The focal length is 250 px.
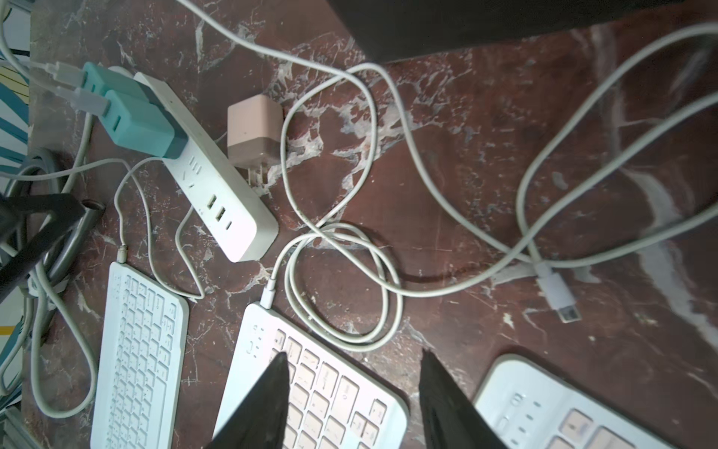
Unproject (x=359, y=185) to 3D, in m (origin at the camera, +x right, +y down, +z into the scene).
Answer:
(0.005, -0.024, 0.178)

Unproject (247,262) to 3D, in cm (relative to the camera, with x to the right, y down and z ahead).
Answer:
(-9.5, 3.4, 22.8)

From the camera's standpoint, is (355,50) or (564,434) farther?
(355,50)

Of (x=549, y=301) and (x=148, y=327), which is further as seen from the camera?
(x=148, y=327)

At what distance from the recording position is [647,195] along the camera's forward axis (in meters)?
0.120

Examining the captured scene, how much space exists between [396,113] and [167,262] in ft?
0.915

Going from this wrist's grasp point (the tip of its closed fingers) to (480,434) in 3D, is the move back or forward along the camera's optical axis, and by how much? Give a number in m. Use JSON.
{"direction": "back", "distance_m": 0.035}

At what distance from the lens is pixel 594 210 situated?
0.420ft

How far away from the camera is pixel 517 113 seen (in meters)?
0.142

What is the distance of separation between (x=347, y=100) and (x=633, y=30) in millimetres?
154

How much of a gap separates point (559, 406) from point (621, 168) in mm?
117

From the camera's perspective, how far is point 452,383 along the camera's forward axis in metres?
0.076

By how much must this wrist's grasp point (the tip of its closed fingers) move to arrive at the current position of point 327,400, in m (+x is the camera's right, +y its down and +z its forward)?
(-0.019, 0.073, 0.091)

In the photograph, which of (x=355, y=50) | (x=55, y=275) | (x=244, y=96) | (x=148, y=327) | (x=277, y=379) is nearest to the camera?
(x=277, y=379)

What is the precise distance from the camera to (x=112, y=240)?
0.326 m

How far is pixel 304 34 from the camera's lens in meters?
0.202

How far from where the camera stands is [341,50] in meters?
0.188

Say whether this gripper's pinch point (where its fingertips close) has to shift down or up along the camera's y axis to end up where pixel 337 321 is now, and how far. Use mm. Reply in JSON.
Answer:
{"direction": "down", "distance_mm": 20}

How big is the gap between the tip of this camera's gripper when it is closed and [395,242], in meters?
0.089

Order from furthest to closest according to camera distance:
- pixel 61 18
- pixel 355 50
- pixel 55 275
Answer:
pixel 61 18
pixel 55 275
pixel 355 50

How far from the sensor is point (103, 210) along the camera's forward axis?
330 millimetres

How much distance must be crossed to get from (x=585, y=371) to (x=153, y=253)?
38.5 cm

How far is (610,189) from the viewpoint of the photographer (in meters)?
0.125

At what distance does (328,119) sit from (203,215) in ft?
0.424

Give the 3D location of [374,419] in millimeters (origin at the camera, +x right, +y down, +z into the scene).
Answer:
(15, 126, 172)

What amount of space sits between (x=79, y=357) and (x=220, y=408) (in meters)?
0.303
